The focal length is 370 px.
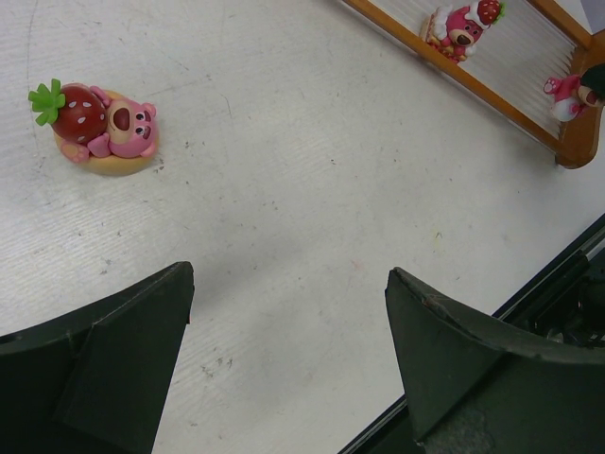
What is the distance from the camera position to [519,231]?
1.380ft

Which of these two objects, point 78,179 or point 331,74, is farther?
point 331,74

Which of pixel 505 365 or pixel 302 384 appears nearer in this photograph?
pixel 505 365

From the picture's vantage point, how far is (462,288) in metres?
0.38

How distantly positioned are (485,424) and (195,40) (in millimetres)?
306

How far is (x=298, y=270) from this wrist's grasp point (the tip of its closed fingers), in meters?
0.15

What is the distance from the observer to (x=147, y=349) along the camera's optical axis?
0.11m

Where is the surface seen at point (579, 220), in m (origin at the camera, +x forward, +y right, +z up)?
(0.473, 0.359, 0.013)

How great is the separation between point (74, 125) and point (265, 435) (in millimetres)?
244

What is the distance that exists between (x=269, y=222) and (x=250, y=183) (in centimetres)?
3.4

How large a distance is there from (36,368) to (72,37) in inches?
10.53

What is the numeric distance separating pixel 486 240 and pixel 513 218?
0.05 metres

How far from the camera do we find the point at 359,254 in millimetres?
327

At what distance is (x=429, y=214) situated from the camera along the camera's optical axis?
14.41 inches

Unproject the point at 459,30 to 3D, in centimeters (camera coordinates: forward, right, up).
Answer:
(34.9, 15.1, 19.0)

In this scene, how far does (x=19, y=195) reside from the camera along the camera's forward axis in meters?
0.23

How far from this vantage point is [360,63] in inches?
13.74

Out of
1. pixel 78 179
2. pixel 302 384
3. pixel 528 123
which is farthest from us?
pixel 528 123

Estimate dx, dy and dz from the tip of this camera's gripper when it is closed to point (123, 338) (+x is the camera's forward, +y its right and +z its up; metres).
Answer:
(-0.058, -0.039, -0.009)

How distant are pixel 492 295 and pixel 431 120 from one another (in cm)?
19.5

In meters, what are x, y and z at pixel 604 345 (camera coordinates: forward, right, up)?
(0.413, 0.341, -0.129)

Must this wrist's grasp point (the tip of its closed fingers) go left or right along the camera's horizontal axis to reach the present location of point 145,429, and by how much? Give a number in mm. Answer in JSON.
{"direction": "left", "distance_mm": 39}

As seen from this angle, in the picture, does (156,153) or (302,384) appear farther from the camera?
(302,384)

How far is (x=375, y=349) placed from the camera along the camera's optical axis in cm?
32.5

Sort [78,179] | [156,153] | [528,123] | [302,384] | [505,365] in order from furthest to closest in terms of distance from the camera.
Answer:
[528,123], [302,384], [156,153], [78,179], [505,365]

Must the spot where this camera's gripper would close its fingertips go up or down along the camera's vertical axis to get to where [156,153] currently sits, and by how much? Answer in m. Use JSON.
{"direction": "up", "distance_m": 0.072}

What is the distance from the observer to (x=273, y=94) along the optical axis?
308 millimetres
